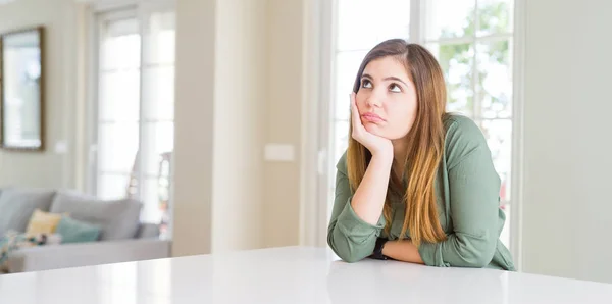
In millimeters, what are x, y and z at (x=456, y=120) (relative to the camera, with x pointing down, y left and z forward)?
(-74, -358, 1821)

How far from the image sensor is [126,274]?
150 cm

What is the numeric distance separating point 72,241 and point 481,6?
270cm

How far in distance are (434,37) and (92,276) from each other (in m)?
2.78

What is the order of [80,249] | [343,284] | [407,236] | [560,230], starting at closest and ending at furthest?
[343,284]
[407,236]
[560,230]
[80,249]

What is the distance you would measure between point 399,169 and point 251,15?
289 cm

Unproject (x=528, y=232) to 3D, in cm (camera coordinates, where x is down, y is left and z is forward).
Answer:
(36, -100, 345)

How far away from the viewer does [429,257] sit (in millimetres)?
1762

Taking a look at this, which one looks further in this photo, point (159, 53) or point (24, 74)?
point (24, 74)

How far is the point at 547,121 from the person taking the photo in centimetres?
338

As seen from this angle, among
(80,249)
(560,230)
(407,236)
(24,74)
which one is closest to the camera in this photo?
(407,236)

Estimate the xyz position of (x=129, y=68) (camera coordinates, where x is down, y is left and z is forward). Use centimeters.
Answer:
(-62, 131, 567)

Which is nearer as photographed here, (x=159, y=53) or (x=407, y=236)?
(x=407, y=236)

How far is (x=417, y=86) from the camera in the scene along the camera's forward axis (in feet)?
5.75

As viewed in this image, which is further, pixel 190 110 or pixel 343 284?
pixel 190 110

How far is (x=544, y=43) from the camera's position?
11.1 ft

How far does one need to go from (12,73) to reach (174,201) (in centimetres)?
287

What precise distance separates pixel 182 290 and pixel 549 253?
2416 millimetres

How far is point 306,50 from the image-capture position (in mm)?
4434

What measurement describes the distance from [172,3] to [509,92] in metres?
2.59

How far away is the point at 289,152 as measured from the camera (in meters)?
4.52

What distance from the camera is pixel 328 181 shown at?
437cm

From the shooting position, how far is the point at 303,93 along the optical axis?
444 centimetres
